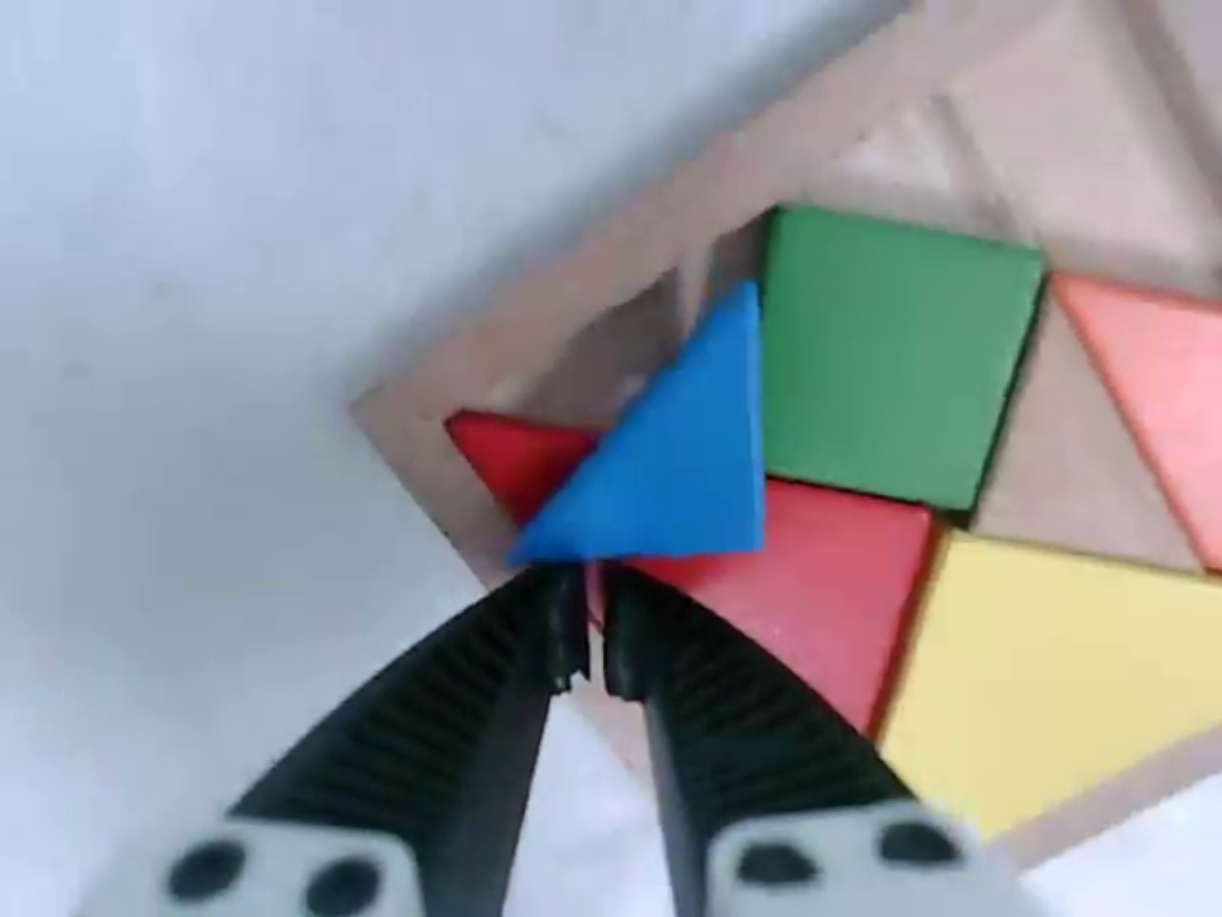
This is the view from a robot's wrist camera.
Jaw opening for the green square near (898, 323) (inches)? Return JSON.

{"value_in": 1.3}

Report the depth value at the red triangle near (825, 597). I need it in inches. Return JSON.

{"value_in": 4.8}

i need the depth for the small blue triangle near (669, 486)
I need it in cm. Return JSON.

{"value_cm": 11.2}

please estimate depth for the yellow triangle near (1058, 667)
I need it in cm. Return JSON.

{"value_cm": 12.3}

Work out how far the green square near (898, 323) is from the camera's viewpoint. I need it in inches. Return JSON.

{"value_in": 4.3}

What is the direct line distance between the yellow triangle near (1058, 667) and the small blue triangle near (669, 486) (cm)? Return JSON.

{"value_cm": 6.3}

